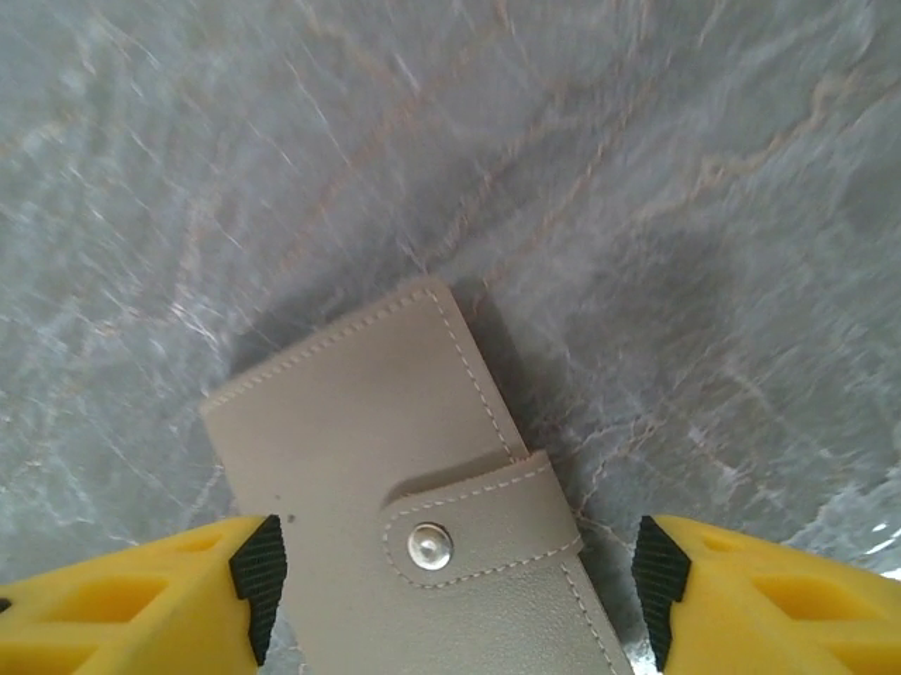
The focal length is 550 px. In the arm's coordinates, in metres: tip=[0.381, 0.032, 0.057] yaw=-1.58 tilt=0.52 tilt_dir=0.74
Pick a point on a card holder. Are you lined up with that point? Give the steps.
Card holder: pixel (432, 542)
Where the gripper would land: (498, 493)
Error right in the image ~ -0.013 m
Error up in the image ~ -0.011 m
Image right, in the arm's axes = (cos(yaw), sin(yaw)) = (cos(-1.58), sin(-1.58)) = (-0.009, -1.000)
Image up, in the arm's axes = (-sin(yaw), cos(yaw)) = (1.000, -0.009)
Move = error right * image right + error up * image up = -0.013 * (-0.009, -1.000) + (-0.011) * (1.000, -0.009) = (-0.011, 0.013) m
Target = tip + move = (0.381, 0.032) + (-0.011, 0.013) = (0.370, 0.045) m
Distance to move = sqrt((-0.011)**2 + 0.013**2) = 0.017 m
Lined up (within 0.02 m)? 0.017 < 0.02, so yes
